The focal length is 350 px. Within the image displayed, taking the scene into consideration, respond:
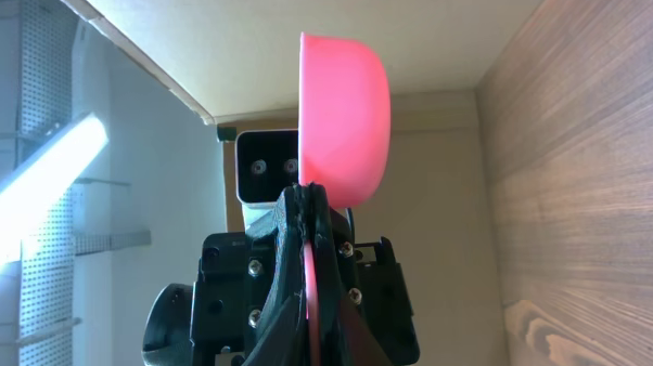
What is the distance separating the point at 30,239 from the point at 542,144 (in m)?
2.07

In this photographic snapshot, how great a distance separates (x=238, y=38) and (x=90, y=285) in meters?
1.99

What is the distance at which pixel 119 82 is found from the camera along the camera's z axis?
235.7 cm

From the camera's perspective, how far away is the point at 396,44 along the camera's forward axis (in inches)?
27.92

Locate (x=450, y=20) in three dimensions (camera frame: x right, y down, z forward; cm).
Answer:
(22.7, -29.8, 64.2)

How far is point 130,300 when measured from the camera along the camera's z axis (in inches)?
86.27

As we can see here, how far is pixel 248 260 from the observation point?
0.16 metres

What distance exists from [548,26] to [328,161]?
0.67 meters

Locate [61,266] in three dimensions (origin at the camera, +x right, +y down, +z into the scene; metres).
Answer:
(-1.374, 0.436, 1.779)

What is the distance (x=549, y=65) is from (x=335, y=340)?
698 mm

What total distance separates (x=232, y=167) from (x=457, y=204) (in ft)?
2.06

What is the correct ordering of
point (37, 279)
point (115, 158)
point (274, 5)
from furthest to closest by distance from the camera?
point (115, 158)
point (37, 279)
point (274, 5)

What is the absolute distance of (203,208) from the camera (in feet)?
7.45

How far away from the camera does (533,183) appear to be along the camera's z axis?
70.1cm

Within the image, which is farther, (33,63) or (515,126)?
(33,63)

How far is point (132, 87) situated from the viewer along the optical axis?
2354mm

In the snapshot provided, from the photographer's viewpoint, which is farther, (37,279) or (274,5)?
(37,279)

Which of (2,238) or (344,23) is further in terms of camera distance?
(2,238)

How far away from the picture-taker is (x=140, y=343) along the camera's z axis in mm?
2161

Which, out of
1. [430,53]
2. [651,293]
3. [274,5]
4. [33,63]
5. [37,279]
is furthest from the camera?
[33,63]

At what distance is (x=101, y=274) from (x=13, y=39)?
1339mm

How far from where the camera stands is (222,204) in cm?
226.6

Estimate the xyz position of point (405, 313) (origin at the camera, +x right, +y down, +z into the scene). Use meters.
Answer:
(0.037, 0.061, 0.164)
